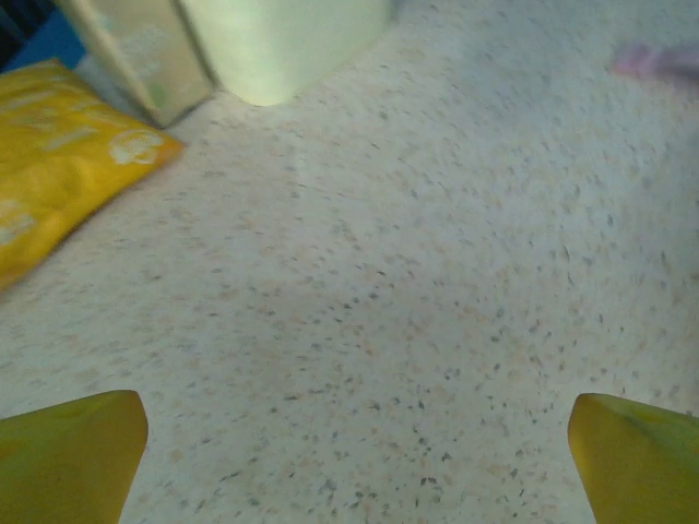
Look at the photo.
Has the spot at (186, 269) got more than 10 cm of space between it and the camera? Yes
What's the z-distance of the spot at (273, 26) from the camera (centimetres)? 21.3 cm
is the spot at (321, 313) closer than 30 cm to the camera Yes
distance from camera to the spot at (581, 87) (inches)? 9.3 in
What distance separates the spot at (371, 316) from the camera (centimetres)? 18.1 cm
